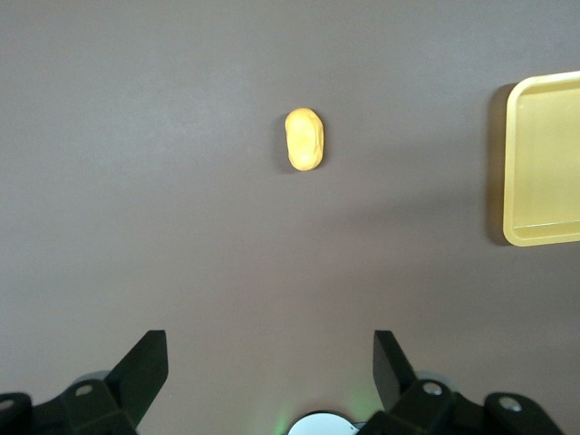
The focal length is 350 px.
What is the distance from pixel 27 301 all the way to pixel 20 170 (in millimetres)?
249

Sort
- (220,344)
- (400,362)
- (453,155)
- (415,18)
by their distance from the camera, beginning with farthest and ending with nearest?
(220,344) > (453,155) > (415,18) > (400,362)

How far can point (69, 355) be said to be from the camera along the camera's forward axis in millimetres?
686

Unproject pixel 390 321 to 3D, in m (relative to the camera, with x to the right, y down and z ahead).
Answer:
(0.177, 0.181, 0.636)

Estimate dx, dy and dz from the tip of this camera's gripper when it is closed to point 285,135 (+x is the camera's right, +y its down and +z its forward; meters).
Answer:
(-0.001, -0.200, 0.399)

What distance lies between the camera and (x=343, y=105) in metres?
0.55

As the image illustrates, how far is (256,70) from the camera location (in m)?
0.54

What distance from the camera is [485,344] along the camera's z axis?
2.099 feet

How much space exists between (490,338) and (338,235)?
1.127ft

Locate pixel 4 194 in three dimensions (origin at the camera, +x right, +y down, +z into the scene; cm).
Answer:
(-50.4, -4.7, 60.8)

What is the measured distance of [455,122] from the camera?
54.6 cm

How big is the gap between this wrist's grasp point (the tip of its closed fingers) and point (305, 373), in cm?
55.6

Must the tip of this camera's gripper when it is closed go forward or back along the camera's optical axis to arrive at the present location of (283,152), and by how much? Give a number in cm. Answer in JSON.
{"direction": "forward", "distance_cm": 40.6}

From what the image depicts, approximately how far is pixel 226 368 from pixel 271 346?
0.10 m

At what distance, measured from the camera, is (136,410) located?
0.12m

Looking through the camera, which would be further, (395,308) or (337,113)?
(395,308)

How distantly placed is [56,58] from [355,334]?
68.0 cm

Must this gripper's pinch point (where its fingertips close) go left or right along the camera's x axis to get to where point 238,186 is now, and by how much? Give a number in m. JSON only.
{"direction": "left", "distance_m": 0.080}

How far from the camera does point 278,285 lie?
2.056 ft

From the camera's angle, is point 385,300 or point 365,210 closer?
point 365,210

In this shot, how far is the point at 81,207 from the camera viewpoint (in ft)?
1.99

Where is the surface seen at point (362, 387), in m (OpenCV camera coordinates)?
(0.135, 0.319, 0.671)

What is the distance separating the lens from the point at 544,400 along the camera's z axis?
663 millimetres

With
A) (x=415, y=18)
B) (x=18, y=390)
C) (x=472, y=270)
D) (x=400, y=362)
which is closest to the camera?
(x=400, y=362)

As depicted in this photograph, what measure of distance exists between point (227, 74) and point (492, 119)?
1.373 feet

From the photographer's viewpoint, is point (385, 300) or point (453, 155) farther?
point (385, 300)

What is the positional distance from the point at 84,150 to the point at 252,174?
0.931ft
